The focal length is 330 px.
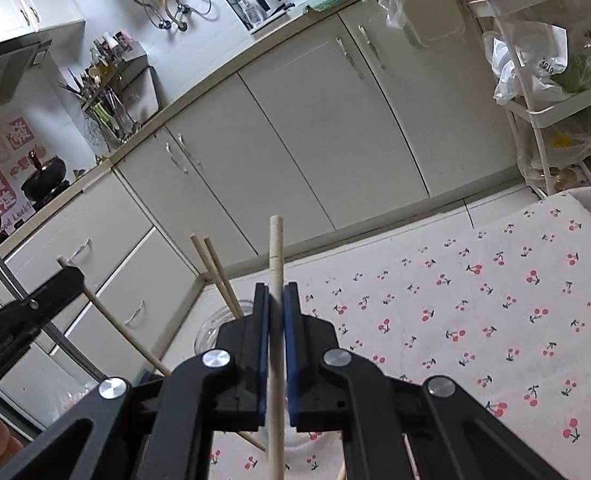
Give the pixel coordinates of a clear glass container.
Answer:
(207,334)

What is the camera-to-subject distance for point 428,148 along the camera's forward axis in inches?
38.19

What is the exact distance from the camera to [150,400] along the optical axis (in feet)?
0.23

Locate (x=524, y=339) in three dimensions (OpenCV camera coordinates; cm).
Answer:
(19.1, 8.6, 22.0)

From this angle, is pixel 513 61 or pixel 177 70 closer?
pixel 513 61

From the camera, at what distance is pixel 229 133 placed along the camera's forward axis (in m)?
1.10

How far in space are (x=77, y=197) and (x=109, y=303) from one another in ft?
1.45

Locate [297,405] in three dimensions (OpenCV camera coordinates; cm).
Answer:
(0.1, 3.8, 7.0)

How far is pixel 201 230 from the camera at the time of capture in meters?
1.43

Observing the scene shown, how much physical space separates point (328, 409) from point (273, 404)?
2.15 inches

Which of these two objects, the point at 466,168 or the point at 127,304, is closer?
the point at 466,168

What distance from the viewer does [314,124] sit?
1.02 m

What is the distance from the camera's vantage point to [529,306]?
0.24 m

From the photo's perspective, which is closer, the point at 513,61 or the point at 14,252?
the point at 513,61

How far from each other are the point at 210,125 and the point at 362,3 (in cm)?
65.9

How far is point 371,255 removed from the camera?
3.736 ft

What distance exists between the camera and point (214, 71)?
0.97 m

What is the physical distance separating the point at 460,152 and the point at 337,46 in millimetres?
506
